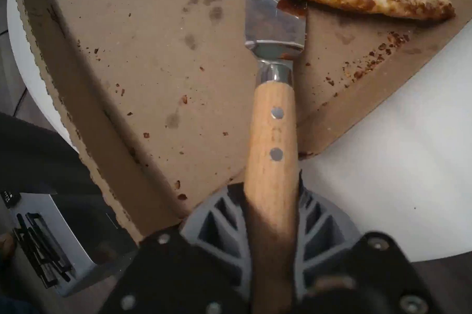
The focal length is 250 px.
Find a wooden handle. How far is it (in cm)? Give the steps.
Position in the image: (272, 166)
Edge pixels: (248, 203), (296, 204)
Apparent size = √((296 − 248)² + (204 − 203)²) = 48 px
Physical size ≈ 1.9 cm
Distance from the camera = focal length × physical size ÷ apparent size = 250 × 1.9 ÷ 48 = 9.9 cm
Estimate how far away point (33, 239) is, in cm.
46.7
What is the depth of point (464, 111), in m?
0.178
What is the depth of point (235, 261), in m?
0.068
